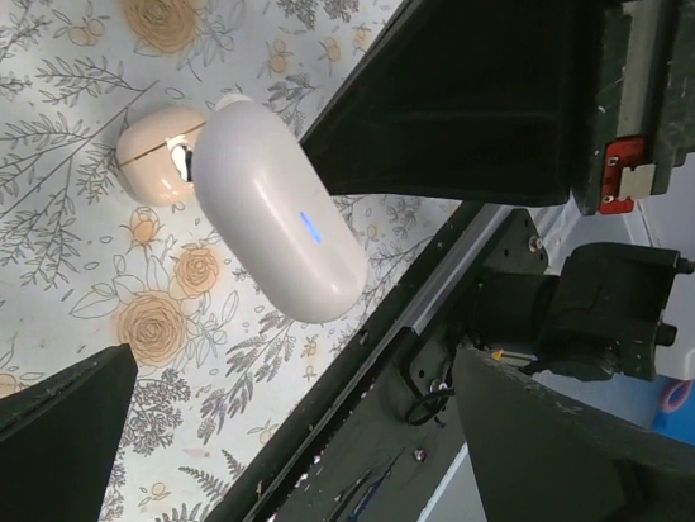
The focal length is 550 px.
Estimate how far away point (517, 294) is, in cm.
41.2
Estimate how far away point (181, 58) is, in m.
0.302
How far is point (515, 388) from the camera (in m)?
0.109
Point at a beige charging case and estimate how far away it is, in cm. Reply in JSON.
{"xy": [156, 142], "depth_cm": 27.2}
